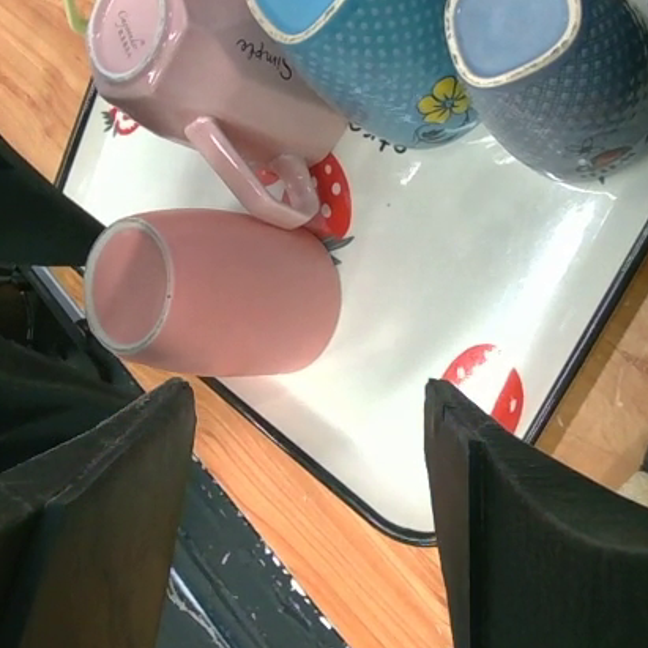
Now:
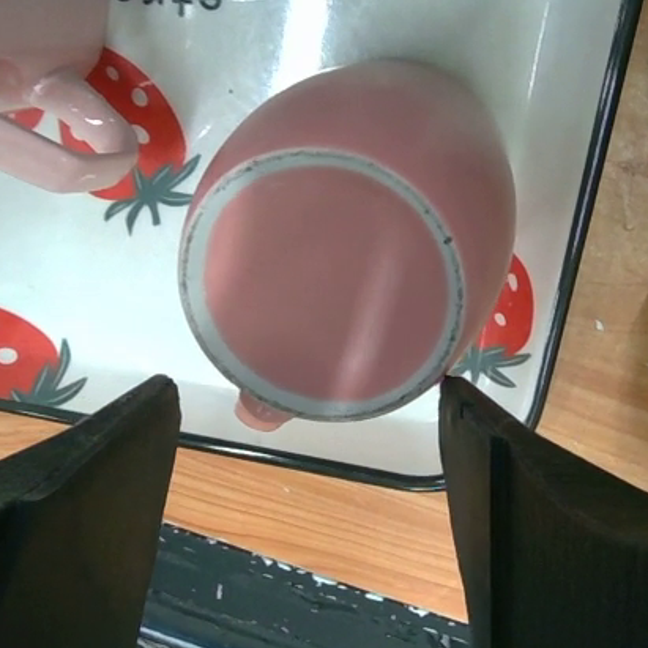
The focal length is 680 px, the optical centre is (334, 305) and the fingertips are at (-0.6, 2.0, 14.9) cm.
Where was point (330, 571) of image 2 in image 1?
[305, 582]
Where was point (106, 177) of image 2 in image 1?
[288, 221]
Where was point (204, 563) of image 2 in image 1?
[226, 528]
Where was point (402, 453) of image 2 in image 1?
[385, 497]
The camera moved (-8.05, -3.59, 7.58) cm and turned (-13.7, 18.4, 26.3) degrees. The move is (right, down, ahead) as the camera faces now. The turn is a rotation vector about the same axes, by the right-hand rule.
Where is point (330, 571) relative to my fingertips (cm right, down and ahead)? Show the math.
Same point in image 1: (305, 582)
Lens distortion: small
Without the rotation = (305, 582) rotated by (13.7, -18.4, -26.3) degrees = (182, 451)
Shift in x = 182 - 330 = -148 px
Pixels from centre = 182 - 334 = -152 px
Depth = (focal length * move right - pixels from centre * move ahead) / shift = (680 * (-8.05) - (-152) * 7.58) / (-148) = (-5474 - (-1152.16)) / (-148) = -4321.84 / (-148) = 29.2 cm
Right of the camera = (x - centre x) * depth / focal length = (330 - 334) * 29.2 / 680 = -0.2 cm
Down from the camera = (y - centre y) * depth / focal length = (571 - 305) * 29.2 / 680 = 11.4 cm
From the fingertips = (right, down, depth) - fingertips = (-0.2, 11.4, 29.2) - (-0.6, 2.0, 14.9) = (0.4, 9.4, 14.3) cm
Would closing now pinch that exact spot? no
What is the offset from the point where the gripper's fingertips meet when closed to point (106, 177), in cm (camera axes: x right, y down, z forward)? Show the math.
Same point in image 1: (288, 221)
Lens distortion: small
Without the rotation = (288, 221) rotated by (13.7, -18.4, -26.3) degrees = (-27, 126)
Shift in x = -27 - 106 = -133 px
Pixels from centre = -27 - 334 = -361 px
Depth = (focal length * move right - pixels from centre * move ahead) / shift = (680 * (-8.05) - (-361) * 7.58) / (-133) = (-5474 - (-2736.38)) / (-133) = -2737.62 / (-133) = 20.6 cm
Right of the camera = (x - centre x) * depth / focal length = (106 - 334) * 20.6 / 680 = -6.9 cm
Down from the camera = (y - centre y) * depth / focal length = (177 - 305) * 20.6 / 680 = -3.9 cm
From the fingertips = (right, down, depth) - fingertips = (-6.9, -3.9, 20.6) - (-0.6, 2.0, 14.9) = (-6.3, -5.9, 5.7) cm
Would closing now pinch that exact spot? no
